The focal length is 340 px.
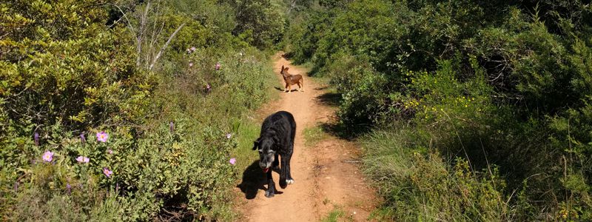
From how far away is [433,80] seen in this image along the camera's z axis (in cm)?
615

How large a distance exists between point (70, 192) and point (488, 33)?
6.42m

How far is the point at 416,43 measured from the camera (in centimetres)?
733

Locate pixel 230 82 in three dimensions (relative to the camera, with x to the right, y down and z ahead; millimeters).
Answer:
(-2136, -929, 11148)

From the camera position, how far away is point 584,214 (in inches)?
125

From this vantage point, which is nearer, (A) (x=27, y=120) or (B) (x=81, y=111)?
(A) (x=27, y=120)

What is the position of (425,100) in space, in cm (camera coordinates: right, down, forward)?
(247, -20, 649)

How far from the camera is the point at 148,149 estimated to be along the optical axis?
13.1 feet

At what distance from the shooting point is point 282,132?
606cm

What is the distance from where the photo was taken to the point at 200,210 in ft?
14.5

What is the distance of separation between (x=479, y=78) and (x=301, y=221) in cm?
377

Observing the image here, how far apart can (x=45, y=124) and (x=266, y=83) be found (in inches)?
439

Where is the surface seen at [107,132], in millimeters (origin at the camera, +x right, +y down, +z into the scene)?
(-2197, 255, 3988)

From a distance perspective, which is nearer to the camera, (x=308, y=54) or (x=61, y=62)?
(x=61, y=62)

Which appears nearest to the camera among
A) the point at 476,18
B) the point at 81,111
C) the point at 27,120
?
the point at 27,120

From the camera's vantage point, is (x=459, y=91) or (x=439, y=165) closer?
(x=439, y=165)

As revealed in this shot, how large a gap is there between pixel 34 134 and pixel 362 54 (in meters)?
10.0

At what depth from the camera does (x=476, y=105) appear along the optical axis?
16.9 ft

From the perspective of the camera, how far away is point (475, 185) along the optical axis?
416cm

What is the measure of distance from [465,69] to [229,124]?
5157 mm

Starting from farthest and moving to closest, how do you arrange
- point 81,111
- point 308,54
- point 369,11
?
point 308,54 → point 369,11 → point 81,111

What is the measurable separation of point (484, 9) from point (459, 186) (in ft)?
13.8

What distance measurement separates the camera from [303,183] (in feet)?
19.8
